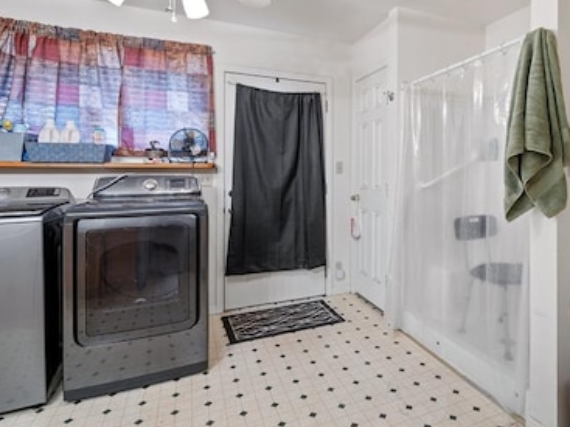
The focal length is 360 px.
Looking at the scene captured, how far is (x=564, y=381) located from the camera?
1.41 metres

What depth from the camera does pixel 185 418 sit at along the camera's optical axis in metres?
2.00

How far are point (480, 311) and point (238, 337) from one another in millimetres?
1703

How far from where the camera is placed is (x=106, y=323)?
2277 millimetres

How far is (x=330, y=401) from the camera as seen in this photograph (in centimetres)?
198

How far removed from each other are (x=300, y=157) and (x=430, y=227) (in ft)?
4.68

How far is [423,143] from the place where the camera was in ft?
7.55

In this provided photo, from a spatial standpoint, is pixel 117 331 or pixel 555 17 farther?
pixel 117 331

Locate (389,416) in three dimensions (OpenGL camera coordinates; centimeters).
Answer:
(54, -99, -180)

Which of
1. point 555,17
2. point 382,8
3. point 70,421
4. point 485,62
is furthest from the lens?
point 382,8

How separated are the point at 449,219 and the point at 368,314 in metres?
1.24

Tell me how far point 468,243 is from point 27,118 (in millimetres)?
3046

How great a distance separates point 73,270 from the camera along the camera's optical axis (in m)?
2.20

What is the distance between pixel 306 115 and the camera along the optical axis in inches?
127

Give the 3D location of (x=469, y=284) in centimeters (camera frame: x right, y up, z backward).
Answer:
(112, -42, -200)

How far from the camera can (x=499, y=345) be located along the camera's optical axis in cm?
178

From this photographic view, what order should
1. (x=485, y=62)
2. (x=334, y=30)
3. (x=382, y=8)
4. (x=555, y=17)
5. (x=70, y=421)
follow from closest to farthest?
(x=555, y=17) < (x=485, y=62) < (x=70, y=421) < (x=382, y=8) < (x=334, y=30)

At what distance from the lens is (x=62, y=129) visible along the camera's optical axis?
281 cm

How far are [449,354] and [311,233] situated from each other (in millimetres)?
1581

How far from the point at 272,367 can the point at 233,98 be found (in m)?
2.12

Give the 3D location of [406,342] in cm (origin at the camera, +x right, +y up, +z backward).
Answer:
(88, -90, -249)

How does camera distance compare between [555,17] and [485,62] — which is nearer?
[555,17]

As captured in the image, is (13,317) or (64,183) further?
(64,183)
